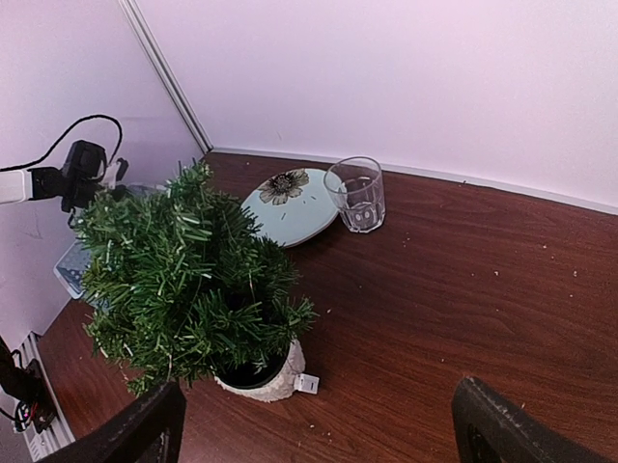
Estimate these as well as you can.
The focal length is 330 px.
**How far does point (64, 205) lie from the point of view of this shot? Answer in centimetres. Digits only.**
48.8

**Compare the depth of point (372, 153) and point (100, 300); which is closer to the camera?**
point (100, 300)

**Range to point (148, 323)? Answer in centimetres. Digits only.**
18.9

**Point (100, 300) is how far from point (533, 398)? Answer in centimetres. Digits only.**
41.3

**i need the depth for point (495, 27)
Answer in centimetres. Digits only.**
32.5

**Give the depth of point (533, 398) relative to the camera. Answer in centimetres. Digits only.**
25.6

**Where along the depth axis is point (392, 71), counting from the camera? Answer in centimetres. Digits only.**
46.6

